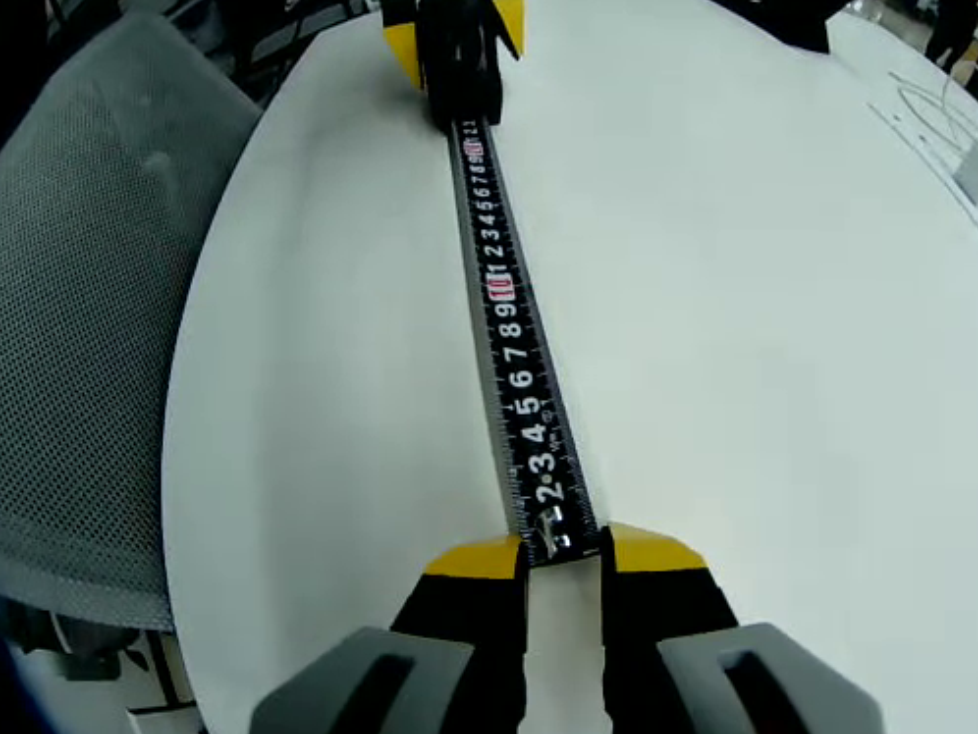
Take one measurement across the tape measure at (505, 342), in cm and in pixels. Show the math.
Actual size ≈ 2.5 cm
Endpoints: (478, 350), (542, 333)
Size in pixels = √((542 − 478)² + (350 − 333)²) = 66 px
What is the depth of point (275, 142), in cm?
25.8
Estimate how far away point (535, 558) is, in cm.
11.1
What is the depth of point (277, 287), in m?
0.182
